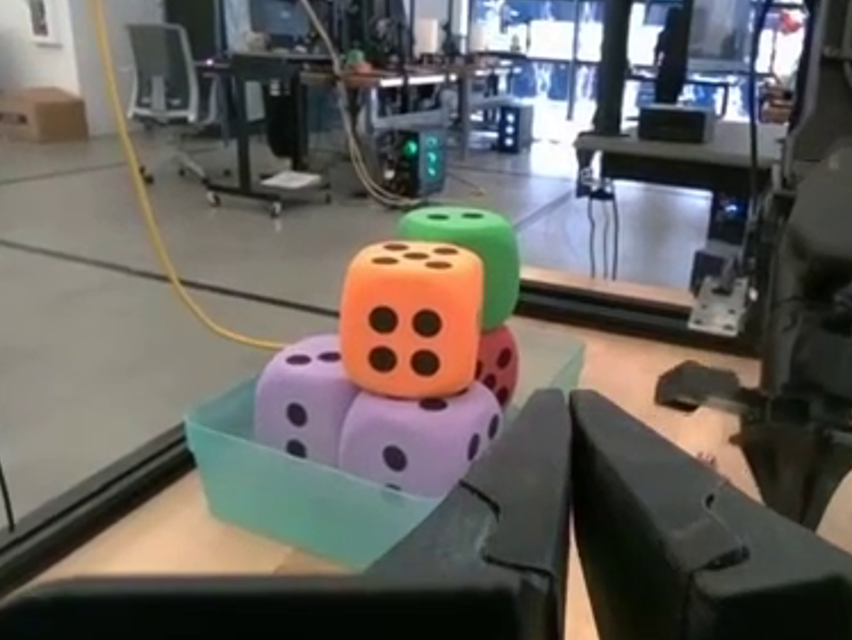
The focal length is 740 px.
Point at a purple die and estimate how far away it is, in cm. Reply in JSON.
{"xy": [306, 392], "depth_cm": 45.5}
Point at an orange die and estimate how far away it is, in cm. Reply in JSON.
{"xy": [413, 279], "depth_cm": 41.8}
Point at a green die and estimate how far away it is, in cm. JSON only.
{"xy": [470, 228], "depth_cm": 49.9}
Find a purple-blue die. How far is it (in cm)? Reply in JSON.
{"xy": [413, 440], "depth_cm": 42.9}
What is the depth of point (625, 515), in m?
0.078
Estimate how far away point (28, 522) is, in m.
0.429
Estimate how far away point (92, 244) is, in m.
3.641
